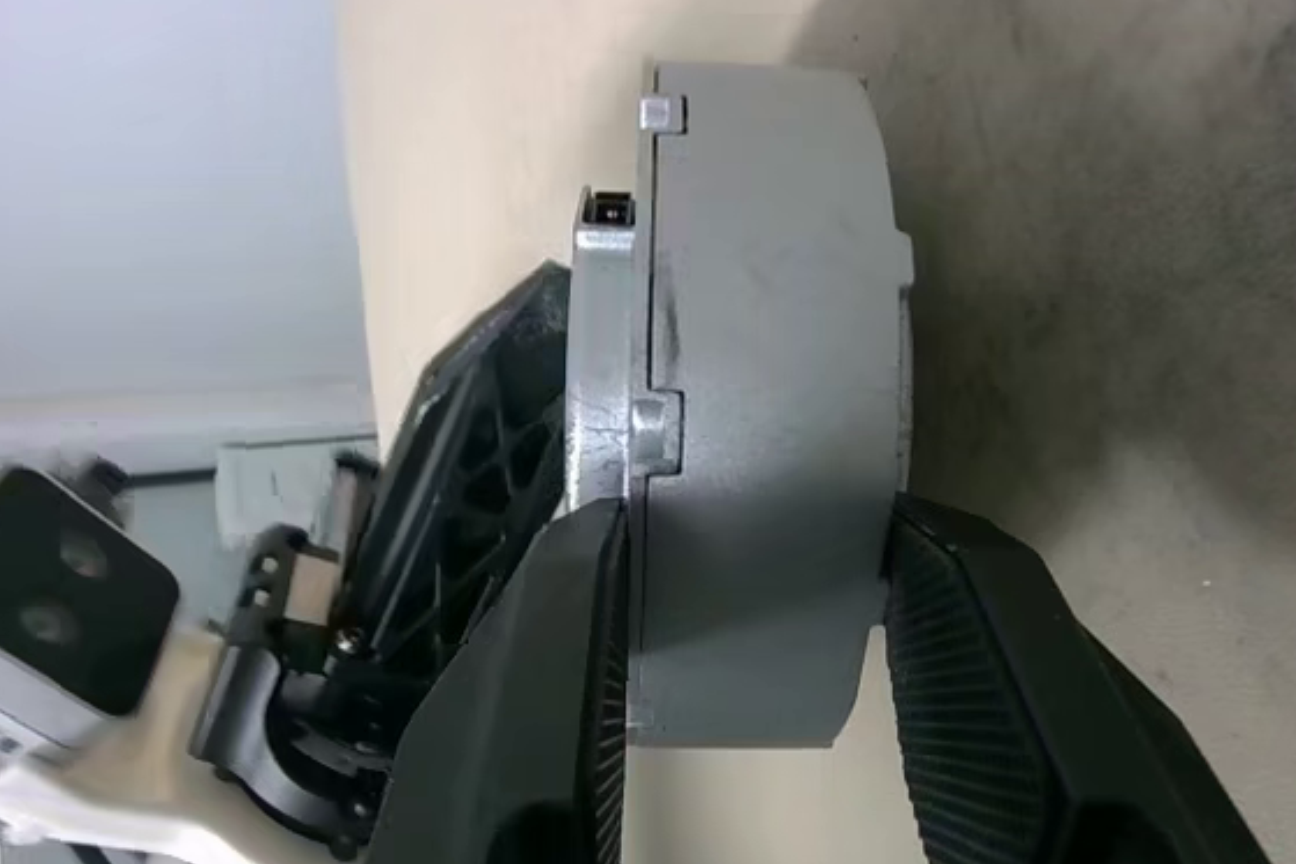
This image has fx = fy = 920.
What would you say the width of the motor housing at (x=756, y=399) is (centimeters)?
3.4cm
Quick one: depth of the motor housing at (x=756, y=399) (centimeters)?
8.7cm
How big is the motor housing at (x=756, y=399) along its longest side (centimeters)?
7.5cm
